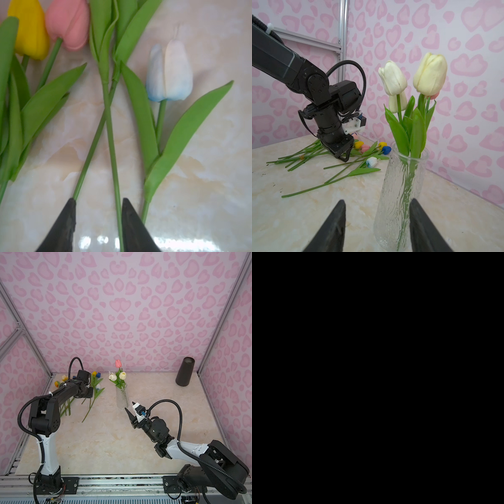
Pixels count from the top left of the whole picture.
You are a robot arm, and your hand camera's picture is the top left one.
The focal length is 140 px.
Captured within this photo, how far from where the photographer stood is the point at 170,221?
0.142 m

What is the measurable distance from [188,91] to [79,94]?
0.303ft

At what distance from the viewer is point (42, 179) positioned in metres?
0.127

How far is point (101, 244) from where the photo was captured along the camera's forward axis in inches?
5.29

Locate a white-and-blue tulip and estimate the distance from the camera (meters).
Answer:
(169, 72), 0.109 meters

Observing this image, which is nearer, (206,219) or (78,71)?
(78,71)

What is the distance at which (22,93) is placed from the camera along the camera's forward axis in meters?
0.104

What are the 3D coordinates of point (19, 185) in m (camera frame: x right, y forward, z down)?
(-0.107, 0.125, 0.056)

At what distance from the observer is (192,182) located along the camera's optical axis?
0.144m

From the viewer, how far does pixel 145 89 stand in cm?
12.0

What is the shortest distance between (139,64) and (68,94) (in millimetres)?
72

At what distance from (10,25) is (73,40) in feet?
0.147

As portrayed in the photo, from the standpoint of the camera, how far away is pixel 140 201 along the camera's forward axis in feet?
0.455

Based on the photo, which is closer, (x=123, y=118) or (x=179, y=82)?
(x=179, y=82)

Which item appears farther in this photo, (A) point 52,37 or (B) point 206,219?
(B) point 206,219

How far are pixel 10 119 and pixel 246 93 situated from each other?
0.205 meters

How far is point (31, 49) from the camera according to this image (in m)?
0.103

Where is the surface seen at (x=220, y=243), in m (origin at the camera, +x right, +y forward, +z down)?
(0.082, 0.147, 0.098)
